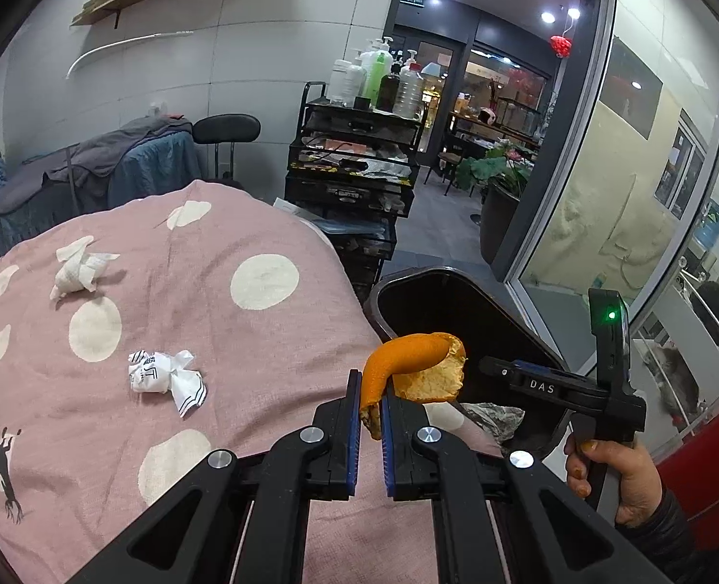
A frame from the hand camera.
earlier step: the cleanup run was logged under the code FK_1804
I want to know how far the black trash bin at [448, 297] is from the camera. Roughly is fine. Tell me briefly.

Maybe 47cm.

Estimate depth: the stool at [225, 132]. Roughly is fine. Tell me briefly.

Around 103cm.

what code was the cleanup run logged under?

the cleanup run was logged under FK_1804.

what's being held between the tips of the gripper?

it's a piece of orange peel.

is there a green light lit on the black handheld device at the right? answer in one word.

yes

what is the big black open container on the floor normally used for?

it's normally used for throwing away trash.

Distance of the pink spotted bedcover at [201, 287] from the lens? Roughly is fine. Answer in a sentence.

That's 26cm.

